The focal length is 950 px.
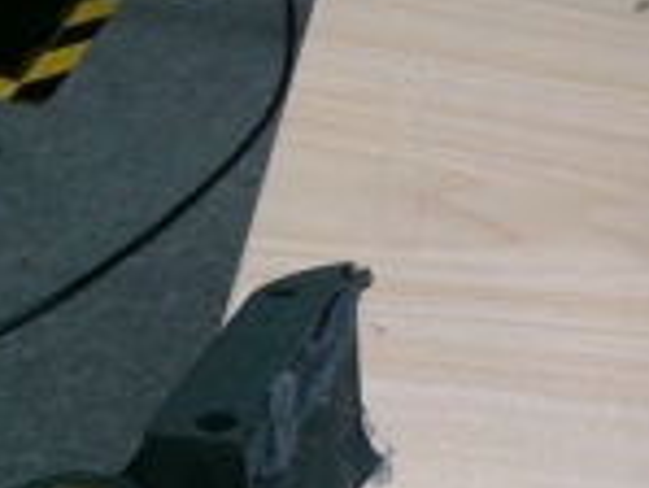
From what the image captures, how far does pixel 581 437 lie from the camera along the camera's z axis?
0.574 ft

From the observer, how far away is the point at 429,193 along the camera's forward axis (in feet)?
0.76

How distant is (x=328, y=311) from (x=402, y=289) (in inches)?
4.29

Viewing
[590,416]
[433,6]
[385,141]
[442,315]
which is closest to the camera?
[590,416]

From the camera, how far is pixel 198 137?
4.422 feet

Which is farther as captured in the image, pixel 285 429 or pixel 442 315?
pixel 442 315

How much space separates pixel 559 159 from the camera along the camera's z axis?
24.8cm

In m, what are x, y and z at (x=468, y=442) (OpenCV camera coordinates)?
(0.027, 0.037, 0.174)

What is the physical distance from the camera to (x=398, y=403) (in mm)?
180

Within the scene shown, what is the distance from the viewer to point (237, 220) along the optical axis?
1219mm

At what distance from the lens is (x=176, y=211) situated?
1223 millimetres

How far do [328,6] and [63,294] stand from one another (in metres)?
0.85

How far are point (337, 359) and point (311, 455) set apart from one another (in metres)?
0.01

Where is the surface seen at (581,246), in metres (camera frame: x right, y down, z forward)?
(0.061, 0.000, 0.220)

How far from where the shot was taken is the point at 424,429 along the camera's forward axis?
176 mm

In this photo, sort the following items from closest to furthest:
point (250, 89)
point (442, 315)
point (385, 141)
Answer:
point (442, 315)
point (385, 141)
point (250, 89)

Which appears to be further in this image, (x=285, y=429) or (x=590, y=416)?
(x=590, y=416)

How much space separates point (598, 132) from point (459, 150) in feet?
0.14

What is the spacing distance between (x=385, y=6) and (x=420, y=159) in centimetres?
8.4

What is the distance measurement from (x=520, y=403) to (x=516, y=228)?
0.182ft

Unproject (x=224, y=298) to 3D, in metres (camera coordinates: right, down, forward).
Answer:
(-0.106, 0.062, 1.110)

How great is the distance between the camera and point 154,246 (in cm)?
117.3
